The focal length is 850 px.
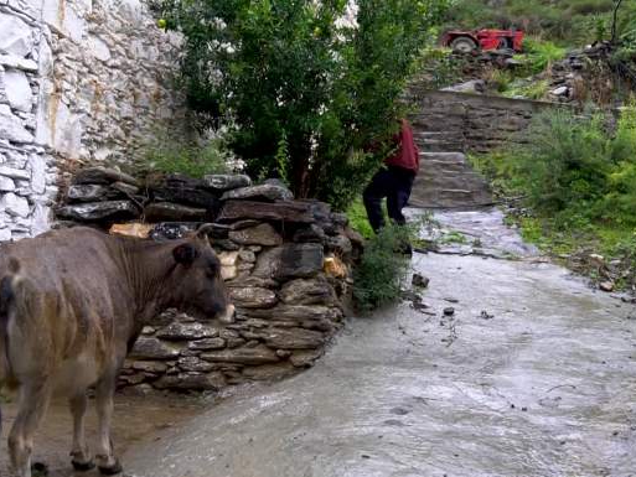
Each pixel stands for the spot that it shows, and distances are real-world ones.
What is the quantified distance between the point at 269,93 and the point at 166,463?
4.43 metres

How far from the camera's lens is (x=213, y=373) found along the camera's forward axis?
759 cm

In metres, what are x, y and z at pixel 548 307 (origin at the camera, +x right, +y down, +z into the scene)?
(2.59, 0.78, 9.53)

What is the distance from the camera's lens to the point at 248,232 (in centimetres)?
799

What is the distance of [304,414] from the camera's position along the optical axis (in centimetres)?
641

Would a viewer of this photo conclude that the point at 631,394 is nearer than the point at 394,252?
Yes

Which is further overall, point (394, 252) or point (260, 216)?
point (394, 252)

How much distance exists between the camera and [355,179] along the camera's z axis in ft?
31.8

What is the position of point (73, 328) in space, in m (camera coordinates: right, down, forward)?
(-1.43, 0.53, 4.97)

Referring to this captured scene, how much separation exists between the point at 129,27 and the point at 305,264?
132 inches

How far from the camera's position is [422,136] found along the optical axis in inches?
701

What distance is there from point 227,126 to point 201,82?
0.57 metres

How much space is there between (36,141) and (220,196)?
1.76 m

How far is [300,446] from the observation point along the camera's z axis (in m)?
5.73

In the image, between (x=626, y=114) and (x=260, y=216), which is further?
(x=626, y=114)

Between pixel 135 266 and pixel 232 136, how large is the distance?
339cm

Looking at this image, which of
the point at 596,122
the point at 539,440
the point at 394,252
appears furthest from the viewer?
the point at 596,122

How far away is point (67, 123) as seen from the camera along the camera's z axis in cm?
823

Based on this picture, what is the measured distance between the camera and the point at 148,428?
6775mm

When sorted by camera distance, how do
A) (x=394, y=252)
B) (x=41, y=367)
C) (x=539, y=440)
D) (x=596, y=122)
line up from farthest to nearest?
(x=596, y=122) → (x=394, y=252) → (x=539, y=440) → (x=41, y=367)

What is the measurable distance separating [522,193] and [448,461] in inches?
393

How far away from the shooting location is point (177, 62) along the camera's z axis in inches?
378

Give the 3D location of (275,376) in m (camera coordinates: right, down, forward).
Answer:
(-0.38, 1.23, 7.60)
